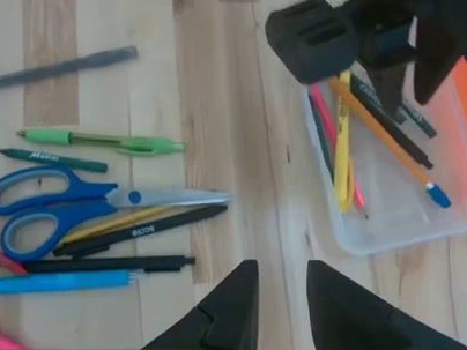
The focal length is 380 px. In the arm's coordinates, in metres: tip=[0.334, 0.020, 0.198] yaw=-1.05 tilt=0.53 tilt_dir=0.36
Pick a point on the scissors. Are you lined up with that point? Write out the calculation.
Scissors: at (98, 198)
Where the gripper would land: (234, 273)
Offset right in the picture ≈ -0.112 m
Offset up in the picture ≈ 0.060 m
Picture right, in the arm's axes = (cos(yaw), sin(yaw)) = (cos(-1.05), sin(-1.05)) = (0.498, -0.867)
Picture up, in the arm's axes = (-sin(yaw), cos(yaw)) = (0.867, 0.498)
Move = offset right × picture right + offset up × picture up = -0.112 × (0.498, -0.867) + 0.060 × (0.867, 0.498) = (-0.004, 0.127) m
New position = tip + move = (0.334, 0.020) + (-0.004, 0.127) = (0.330, 0.147) m
Distance to move = √((-0.004)² + 0.127²) = 0.127 m
Lined up (within 0.02 m)? 0.127 ≥ 0.02, so no
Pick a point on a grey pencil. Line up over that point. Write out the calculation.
Grey pencil: at (111, 57)
Where the gripper would land: (234, 273)
Offset right in the picture ≈ -0.113 m
Offset up in the picture ≈ 0.189 m
Picture right, in the arm's axes = (cos(yaw), sin(yaw)) = (cos(-1.05), sin(-1.05)) = (0.498, -0.867)
Picture up, in the arm's axes = (-sin(yaw), cos(yaw)) = (0.867, 0.498)
Move = offset right × picture right + offset up × picture up = -0.113 × (0.498, -0.867) + 0.189 × (0.867, 0.498) = (0.108, 0.192) m
New position = tip + move = (0.334, 0.020) + (0.108, 0.192) = (0.442, 0.212) m
Distance to move = √(0.108² + 0.192²) = 0.220 m
Lined up before moving (within 0.02 m)? 0.220 ≥ 0.02, so no
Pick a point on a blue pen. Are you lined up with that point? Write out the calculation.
Blue pen: at (80, 281)
Where the gripper would land: (234, 273)
Offset right in the picture ≈ -0.122 m
Offset up in the picture ≈ -0.007 m
Picture right, in the arm's axes = (cos(yaw), sin(yaw)) = (cos(-1.05), sin(-1.05)) = (0.498, -0.867)
Picture up, in the arm's axes = (-sin(yaw), cos(yaw)) = (0.867, 0.498)
Move = offset right × picture right + offset up × picture up = -0.122 × (0.498, -0.867) + (-0.007) × (0.867, 0.498) = (-0.067, 0.102) m
New position = tip + move = (0.334, 0.020) + (-0.067, 0.102) = (0.267, 0.122) m
Distance to move = √((-0.067)² + 0.102²) = 0.122 m
Lined up (within 0.02 m)? 0.122 ≥ 0.02, so no
